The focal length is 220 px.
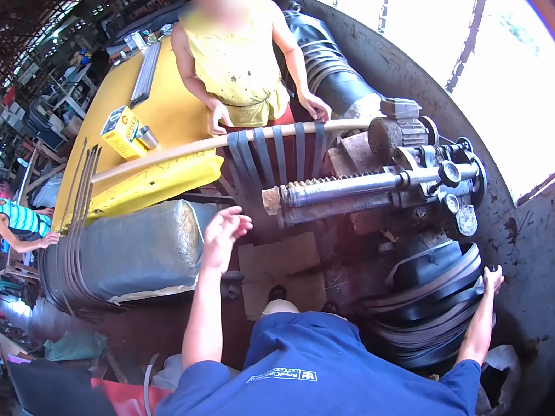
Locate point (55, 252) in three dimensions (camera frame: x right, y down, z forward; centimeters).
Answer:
(-121.7, 23.9, 70.1)

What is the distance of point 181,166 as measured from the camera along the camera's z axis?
827 millimetres

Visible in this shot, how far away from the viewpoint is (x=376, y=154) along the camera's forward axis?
2.287ft

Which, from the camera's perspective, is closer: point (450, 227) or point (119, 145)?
point (450, 227)

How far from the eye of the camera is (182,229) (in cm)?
73.5

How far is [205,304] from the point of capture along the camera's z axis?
368mm

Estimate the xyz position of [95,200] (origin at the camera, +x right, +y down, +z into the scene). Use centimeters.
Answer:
(-93.8, -4.5, 84.2)

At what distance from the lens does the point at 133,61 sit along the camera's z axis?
1526 millimetres

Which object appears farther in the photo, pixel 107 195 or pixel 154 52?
pixel 154 52

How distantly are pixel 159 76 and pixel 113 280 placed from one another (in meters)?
1.403

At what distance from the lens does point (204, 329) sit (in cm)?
35.4

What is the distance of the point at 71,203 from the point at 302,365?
1428 mm

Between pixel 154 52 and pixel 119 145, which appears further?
pixel 154 52

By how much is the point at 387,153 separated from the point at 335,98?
0.535 m

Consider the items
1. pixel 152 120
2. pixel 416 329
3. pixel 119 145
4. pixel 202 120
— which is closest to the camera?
pixel 416 329

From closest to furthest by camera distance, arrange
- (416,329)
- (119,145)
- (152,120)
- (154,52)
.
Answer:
(416,329)
(119,145)
(152,120)
(154,52)

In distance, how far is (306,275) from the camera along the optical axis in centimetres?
145.3

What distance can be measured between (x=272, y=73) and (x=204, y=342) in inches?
36.95

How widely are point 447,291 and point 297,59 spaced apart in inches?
41.29

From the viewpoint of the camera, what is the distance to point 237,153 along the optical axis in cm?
86.1

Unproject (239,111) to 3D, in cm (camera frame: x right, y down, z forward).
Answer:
(-17.1, -45.0, 93.9)

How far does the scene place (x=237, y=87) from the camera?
0.763 metres

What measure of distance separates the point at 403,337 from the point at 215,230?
650mm
